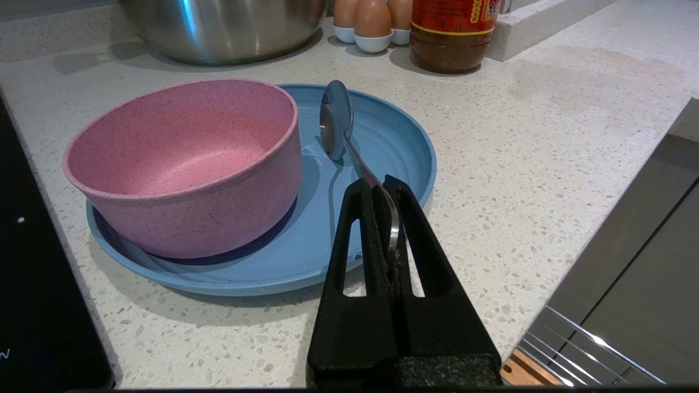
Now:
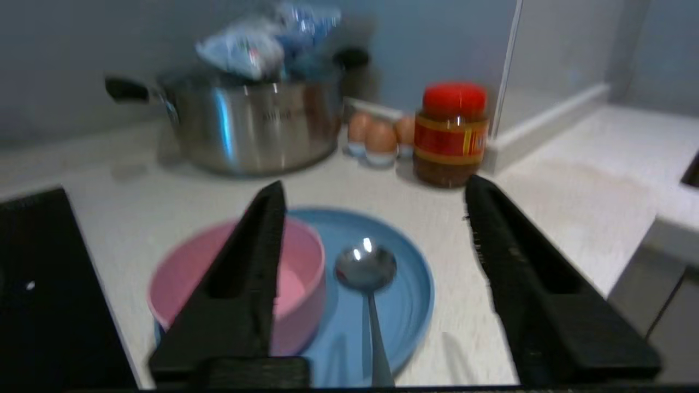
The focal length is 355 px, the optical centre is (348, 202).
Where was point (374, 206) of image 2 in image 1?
[364, 90]
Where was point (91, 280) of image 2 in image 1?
[24, 170]
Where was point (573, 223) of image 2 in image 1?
[596, 105]
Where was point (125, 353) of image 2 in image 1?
[65, 242]
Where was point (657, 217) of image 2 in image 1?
[693, 99]
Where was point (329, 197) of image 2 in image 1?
[311, 82]
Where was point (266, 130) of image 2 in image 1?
out of view
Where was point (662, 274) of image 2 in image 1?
[685, 167]
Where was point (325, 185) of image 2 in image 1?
[307, 71]
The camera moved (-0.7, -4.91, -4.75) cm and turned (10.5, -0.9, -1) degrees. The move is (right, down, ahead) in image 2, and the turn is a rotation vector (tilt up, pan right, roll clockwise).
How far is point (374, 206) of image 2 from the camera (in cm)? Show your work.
Same point in image 1: (364, 90)
Lens distortion: small
Without the rotation = (364, 90) rotated by (-10.5, 0.9, 1) degrees = (370, 159)
Disparity in y = 159 - 206 = -47 px
Pixels from centre = 159 - 202 = -43 px
Depth = (focal length × move down - pixels from centre × move ahead) / disparity = (355 × (-4.91) - (-43) × (-4.75)) / (-47) = (-1743.05 - 204.25) / (-47) = -1947.3 / (-47) = 41.4 cm
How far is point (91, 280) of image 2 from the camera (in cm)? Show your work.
Same point in image 1: (24, 170)
Lens distortion: small
Without the rotation = (24, 170) rotated by (-10.5, 0.9, 1) degrees = (34, 230)
Disparity in x = 34 - 91 = -57 px
Pixels from centre = 34 - 348 = -314 px
Depth = (focal length × move right - pixels from centre × move ahead) / disparity = (355 × (-0.7) - (-314) × (-4.75)) / (-57) = (-248.5 - 1491.5) / (-57) = -1740 / (-57) = 30.5 cm
